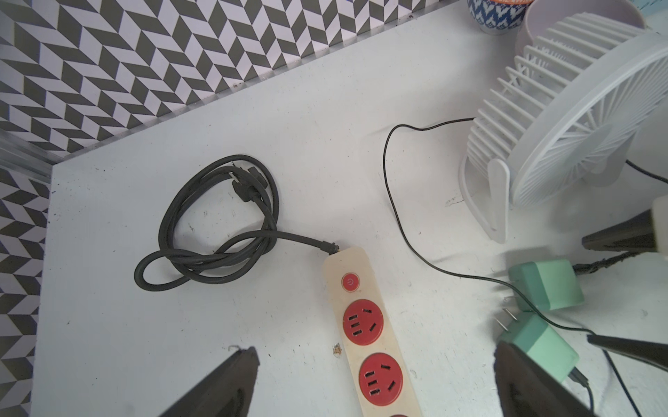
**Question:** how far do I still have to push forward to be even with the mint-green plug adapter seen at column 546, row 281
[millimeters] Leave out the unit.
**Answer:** 107

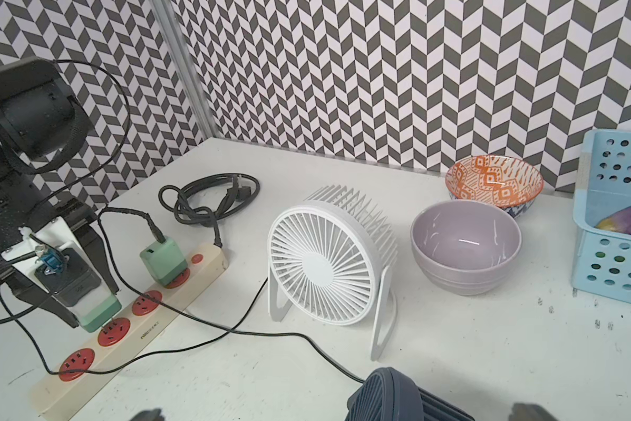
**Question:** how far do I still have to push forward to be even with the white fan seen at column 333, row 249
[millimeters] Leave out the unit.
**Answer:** 213

